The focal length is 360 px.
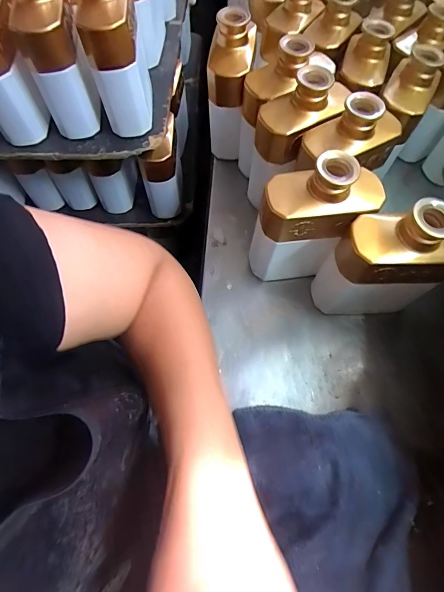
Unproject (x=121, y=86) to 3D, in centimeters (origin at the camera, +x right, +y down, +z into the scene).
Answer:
(-11.4, -23.9, 40.6)

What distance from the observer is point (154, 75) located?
516mm

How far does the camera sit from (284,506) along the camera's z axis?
0.264m

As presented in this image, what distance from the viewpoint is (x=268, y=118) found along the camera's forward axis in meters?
0.372

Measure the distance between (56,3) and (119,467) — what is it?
42.2cm

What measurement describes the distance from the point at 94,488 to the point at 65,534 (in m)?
0.025

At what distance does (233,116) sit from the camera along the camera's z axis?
1.445 ft

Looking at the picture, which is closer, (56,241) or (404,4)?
(56,241)

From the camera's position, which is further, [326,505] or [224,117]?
[224,117]

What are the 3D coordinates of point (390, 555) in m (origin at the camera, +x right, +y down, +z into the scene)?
(0.116, 0.178, 0.257)

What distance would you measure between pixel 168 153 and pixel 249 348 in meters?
0.297

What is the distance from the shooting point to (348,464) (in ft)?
0.898

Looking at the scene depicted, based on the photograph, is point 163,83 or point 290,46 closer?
point 290,46

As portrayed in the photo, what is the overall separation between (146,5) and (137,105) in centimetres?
12.6

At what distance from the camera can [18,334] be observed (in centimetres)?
23.1

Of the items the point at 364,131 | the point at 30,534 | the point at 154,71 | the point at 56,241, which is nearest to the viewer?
the point at 30,534

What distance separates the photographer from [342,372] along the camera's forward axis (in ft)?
1.335

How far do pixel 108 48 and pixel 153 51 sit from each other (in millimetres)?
184

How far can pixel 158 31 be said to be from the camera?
1.709 ft

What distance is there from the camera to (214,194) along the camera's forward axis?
510 mm

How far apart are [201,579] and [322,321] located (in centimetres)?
31.0

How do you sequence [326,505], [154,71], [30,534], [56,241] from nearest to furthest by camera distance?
1. [30,534]
2. [56,241]
3. [326,505]
4. [154,71]

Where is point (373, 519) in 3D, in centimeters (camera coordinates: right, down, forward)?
(10.8, 15.9, 26.4)
